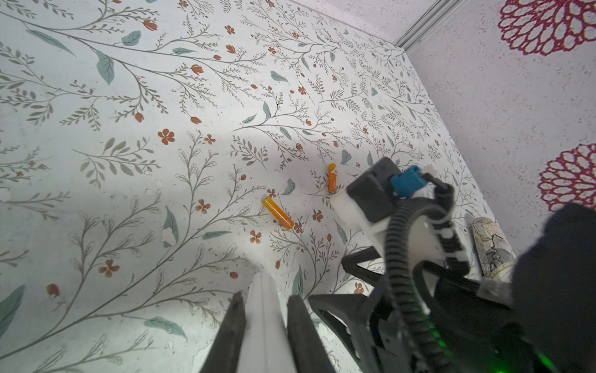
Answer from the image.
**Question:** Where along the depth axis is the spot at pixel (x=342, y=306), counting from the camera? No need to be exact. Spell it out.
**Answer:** One hundred eighty-five millimetres.

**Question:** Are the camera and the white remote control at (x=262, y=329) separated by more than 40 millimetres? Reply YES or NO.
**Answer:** YES.

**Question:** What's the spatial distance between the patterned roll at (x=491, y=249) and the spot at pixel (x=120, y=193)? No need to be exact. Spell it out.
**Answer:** Five hundred ninety-five millimetres.

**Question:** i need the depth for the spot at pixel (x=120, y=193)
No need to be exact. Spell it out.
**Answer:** One hundred eighty-one millimetres.

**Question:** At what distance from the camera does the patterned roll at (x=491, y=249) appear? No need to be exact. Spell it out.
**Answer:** Four hundred seventy-six millimetres.

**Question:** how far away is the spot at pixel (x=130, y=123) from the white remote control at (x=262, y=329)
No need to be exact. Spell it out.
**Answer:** Two hundred twenty-seven millimetres.

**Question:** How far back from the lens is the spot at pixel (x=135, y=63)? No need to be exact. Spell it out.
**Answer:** Two hundred twenty-nine millimetres.

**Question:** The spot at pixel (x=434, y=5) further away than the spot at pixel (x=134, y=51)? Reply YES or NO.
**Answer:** YES.

